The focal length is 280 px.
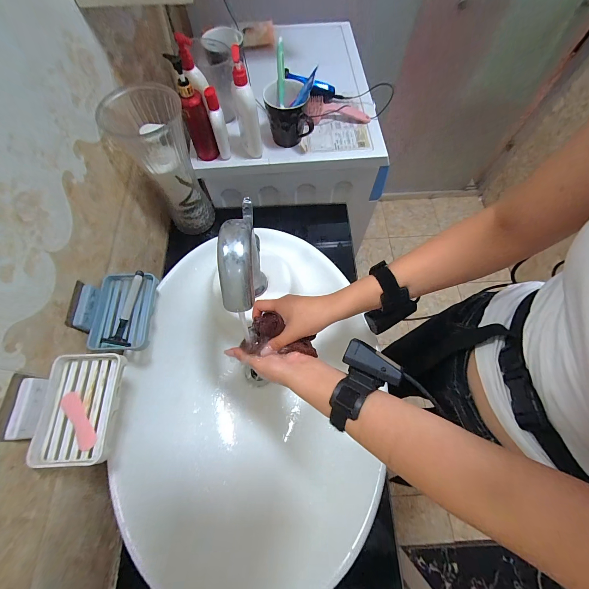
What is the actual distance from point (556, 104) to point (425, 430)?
1.62 m

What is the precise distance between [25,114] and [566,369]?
642 mm

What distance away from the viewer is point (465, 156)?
1507mm

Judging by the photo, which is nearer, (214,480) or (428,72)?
(214,480)

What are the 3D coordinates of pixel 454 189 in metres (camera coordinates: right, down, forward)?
(0.930, -0.611, 1.625)

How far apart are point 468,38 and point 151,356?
1.52m

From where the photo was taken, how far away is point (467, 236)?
326 mm

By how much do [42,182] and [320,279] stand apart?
1.406ft

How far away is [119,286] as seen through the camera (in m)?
0.47

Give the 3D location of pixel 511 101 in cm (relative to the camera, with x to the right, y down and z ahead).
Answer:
(99.4, -88.3, 127.6)

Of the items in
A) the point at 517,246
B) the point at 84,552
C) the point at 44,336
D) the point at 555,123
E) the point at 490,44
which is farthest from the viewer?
the point at 555,123

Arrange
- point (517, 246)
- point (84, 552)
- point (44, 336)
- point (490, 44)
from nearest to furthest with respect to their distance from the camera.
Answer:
1. point (517, 246)
2. point (44, 336)
3. point (84, 552)
4. point (490, 44)

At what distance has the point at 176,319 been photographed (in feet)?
1.75

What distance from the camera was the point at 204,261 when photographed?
541mm

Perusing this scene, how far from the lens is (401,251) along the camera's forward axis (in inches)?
57.44

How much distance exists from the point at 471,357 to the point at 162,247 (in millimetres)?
672

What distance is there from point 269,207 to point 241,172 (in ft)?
0.39

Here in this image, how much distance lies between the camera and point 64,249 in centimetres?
39.0

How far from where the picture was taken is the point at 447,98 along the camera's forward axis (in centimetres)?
127.4

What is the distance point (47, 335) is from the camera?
1.180ft

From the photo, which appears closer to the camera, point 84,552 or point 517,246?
point 517,246

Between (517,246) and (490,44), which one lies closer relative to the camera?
(517,246)

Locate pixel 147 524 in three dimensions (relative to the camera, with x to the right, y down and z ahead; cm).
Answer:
(-20.4, 31.9, 38.7)
